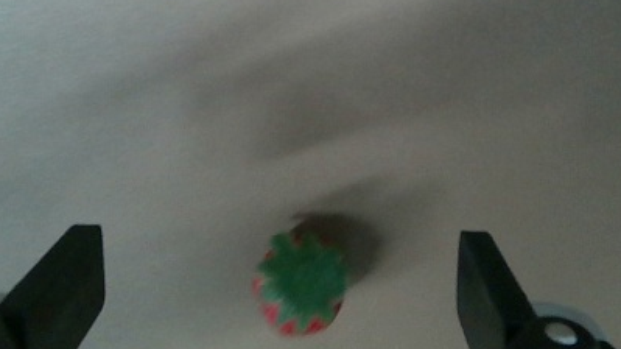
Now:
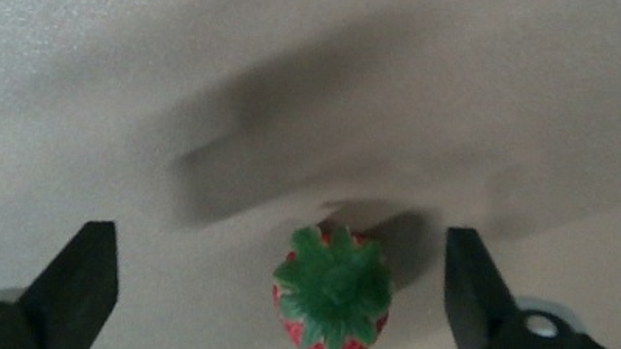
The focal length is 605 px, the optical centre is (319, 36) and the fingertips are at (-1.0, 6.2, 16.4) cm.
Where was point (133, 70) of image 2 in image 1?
[139, 95]
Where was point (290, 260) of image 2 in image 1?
[268, 258]
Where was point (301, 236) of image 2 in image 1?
[277, 239]
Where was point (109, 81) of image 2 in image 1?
[118, 102]
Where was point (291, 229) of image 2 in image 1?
[267, 234]
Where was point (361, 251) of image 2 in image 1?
[325, 251]
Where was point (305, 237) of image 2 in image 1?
[281, 240]
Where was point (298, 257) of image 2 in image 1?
[274, 255]
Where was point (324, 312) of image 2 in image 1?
[294, 299]
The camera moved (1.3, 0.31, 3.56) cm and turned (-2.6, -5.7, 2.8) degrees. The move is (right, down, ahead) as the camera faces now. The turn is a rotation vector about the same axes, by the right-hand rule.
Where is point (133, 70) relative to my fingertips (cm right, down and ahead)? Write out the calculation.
Same point in image 1: (139, 95)
Lens distortion: small
Corrected for the turn = (139, 95) rotated by (2.6, 5.7, -2.8) degrees = (206, 73)
Disparity in x = 206 - 133 = 73 px
Pixels from centre = 206 - 319 = -113 px
Depth = (focal length * move right - pixels from centre * move ahead) / disparity = (605 * 1.3 - (-113) * 3.56) / 73 = (786.5 - (-402.28)) / 73 = 1188.78 / 73 = 16.3 cm
Right of the camera = (x - centre x) * depth / focal length = (133 - 319) * 16.3 / 605 = -5.0 cm
Down from the camera = (y - centre y) * depth / focal length = (70 - 36) * 16.3 / 605 = 0.9 cm
Offset = (right, down, depth) - fingertips = (-5.0, 0.9, 16.3) - (-1.0, 6.2, 16.4) = (-4.0, -5.3, -0.1) cm
Would the fingertips close on that exact spot? no
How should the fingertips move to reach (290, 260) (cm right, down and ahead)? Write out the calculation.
Same point in image 1: (268, 258)
Lens distortion: small
Corrected for the turn = (268, 258) rotated by (2.6, 5.7, -2.8) degrees = (339, 228)
Disparity in x = 339 - 290 = 49 px
Pixels from centre = 339 - 319 = 20 px
Depth = (focal length * move right - pixels from centre * move ahead) / disparity = (605 * 1.3 - 20 * 3.56) / 49 = (786.5 - 71.2) / 49 = 715.3 / 49 = 14.6 cm
Right of the camera = (x - centre x) * depth / focal length = (290 - 319) * 14.6 / 605 = -0.7 cm
Down from the camera = (y - centre y) * depth / focal length = (260 - 36) * 14.6 / 605 = 5.4 cm
Offset = (right, down, depth) - fingertips = (-0.7, 5.4, 14.6) - (-1.0, 6.2, 16.4) = (0.3, -0.8, -1.8) cm
Would the fingertips close on that exact spot? yes
